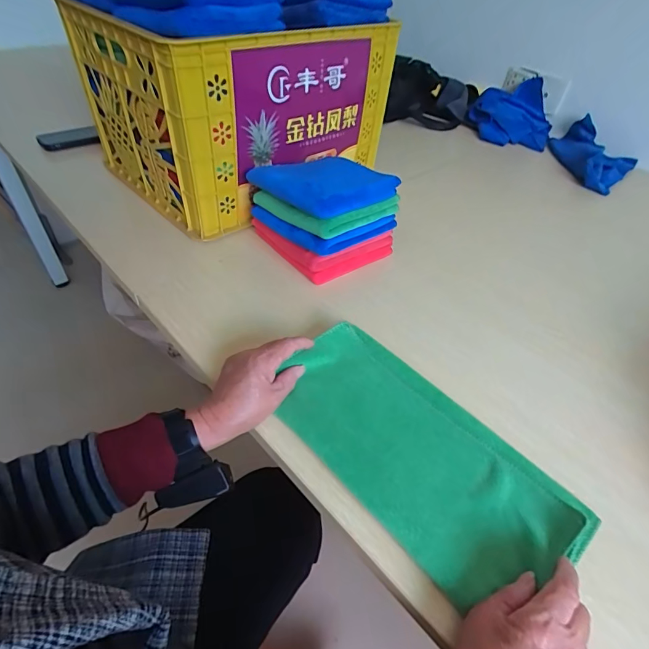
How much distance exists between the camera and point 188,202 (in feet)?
2.16

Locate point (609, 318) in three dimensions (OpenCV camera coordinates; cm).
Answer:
(44.2, -1.0, 62.0)

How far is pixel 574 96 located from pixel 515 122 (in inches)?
7.94

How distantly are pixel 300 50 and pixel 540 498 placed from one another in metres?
0.69

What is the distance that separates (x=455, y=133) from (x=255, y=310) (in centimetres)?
97.2

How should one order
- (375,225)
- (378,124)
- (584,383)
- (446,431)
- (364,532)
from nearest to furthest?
1. (364,532)
2. (446,431)
3. (584,383)
4. (375,225)
5. (378,124)

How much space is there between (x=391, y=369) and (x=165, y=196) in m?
0.52

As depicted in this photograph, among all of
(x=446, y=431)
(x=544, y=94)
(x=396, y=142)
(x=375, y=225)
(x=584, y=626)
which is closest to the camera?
(x=584, y=626)

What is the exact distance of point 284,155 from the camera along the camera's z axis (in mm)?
703

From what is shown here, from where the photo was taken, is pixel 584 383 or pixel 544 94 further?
pixel 544 94

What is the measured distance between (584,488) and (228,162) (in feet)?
2.08

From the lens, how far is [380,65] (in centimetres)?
76.8

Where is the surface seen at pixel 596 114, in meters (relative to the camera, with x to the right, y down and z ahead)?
(0.853, -0.660, 1.242)

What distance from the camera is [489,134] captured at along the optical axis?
1.19 meters

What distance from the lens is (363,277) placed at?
634mm

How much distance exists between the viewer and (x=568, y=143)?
121.5cm

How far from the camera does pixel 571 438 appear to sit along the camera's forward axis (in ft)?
1.54

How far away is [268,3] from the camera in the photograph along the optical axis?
58.3 centimetres

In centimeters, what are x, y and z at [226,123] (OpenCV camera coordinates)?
(-14.6, -30.0, 59.6)

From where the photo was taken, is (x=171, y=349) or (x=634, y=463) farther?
(x=171, y=349)

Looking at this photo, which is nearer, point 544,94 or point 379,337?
point 379,337

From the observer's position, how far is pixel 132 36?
1.782 ft

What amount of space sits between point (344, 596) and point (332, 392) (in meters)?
0.81
